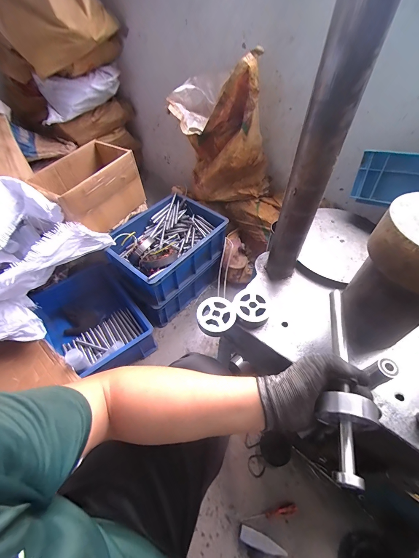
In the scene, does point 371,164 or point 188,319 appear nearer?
point 371,164

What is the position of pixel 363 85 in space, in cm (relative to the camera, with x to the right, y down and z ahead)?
(19.2, -24.1, 32.5)

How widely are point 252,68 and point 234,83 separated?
0.071 meters

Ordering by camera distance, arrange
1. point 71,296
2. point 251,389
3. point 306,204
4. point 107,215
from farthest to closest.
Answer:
point 71,296 → point 107,215 → point 306,204 → point 251,389

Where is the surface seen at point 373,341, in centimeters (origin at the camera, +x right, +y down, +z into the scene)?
(31.1, 12.0, 49.7)

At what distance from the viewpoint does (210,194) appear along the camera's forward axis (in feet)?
3.754

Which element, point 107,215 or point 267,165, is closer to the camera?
point 107,215

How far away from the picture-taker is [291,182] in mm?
457

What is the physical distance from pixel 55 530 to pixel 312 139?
21.74 inches

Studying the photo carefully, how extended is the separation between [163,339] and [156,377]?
25.33 inches

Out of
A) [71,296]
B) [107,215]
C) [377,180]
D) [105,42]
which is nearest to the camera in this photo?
[377,180]

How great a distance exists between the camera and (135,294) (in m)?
0.964

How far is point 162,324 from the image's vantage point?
3.382ft

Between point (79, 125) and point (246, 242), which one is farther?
point (79, 125)

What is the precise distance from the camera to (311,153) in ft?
1.302

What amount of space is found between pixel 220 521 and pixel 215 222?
3.133 ft

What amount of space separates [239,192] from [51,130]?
1.007 m

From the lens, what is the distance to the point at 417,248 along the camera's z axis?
331 mm

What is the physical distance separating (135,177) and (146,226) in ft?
0.626

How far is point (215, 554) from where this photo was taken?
2.150 feet

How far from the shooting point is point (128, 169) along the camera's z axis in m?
0.925

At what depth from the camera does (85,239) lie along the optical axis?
2.730 ft

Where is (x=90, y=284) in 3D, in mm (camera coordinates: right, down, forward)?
(-482, 23, 1062)
